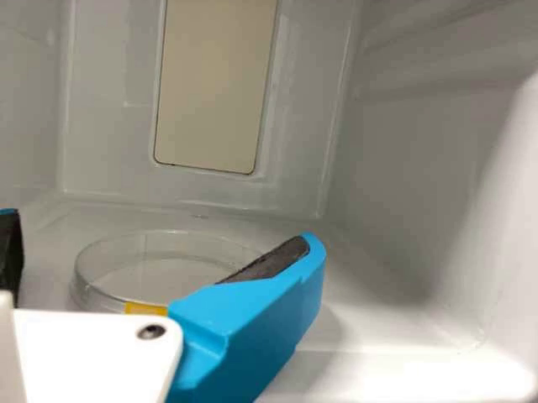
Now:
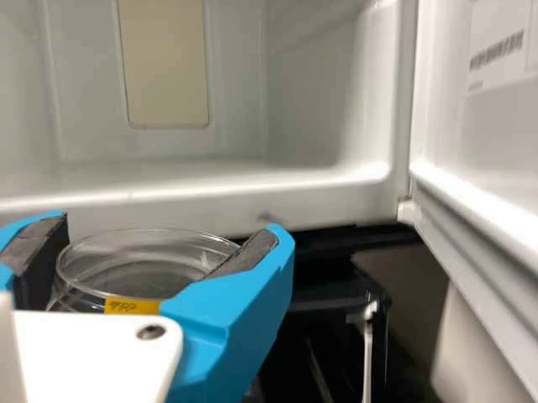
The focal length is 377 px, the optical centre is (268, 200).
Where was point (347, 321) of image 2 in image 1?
out of view
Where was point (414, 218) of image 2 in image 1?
out of view
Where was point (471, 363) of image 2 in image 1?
out of view
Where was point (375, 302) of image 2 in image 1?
out of view
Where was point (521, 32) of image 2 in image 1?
out of view
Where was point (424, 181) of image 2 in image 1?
out of view
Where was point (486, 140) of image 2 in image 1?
out of view
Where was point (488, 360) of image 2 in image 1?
out of view
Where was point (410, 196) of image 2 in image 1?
out of view
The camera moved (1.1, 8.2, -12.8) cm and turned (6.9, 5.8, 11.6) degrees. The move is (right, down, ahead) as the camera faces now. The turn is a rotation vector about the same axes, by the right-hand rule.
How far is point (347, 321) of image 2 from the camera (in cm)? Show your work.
Same point in image 1: out of view, so can't triangulate
Estimated depth ≈ 24.7 cm
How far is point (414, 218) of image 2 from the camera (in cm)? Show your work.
Same point in image 1: out of view, so can't triangulate
Estimated depth ≈ 28.4 cm
